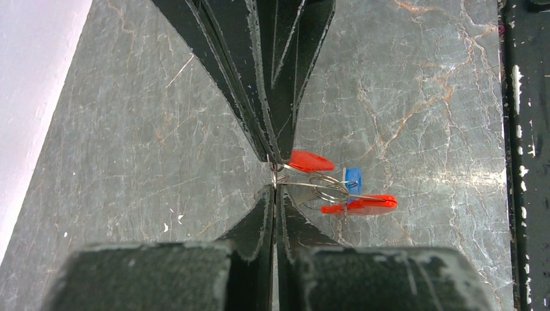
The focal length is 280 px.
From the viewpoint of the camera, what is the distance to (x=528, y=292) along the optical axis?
203 mm

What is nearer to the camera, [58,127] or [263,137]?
[263,137]

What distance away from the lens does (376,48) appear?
0.30m

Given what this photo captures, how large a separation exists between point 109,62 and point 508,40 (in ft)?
1.91

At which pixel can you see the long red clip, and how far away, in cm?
[363, 205], 16.6 cm

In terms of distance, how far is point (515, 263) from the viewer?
0.689 ft

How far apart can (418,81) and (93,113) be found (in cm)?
50.7

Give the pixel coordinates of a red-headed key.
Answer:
[310,161]

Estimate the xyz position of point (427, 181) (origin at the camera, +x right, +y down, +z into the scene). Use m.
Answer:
(0.132, 0.022, 0.248)

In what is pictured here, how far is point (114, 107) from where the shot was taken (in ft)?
1.52

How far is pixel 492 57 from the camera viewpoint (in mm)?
253

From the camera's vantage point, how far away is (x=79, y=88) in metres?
0.53

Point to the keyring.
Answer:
(327, 188)

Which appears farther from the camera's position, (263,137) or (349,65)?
(349,65)

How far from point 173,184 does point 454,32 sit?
1.188 ft

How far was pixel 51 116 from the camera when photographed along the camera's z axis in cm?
54.1

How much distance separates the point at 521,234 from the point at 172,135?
389mm

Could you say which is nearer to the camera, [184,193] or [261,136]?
[261,136]

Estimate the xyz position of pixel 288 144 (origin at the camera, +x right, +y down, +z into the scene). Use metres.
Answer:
(0.004, -0.005, 0.130)

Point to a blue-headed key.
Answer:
(353, 176)

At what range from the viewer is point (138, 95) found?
44.6cm
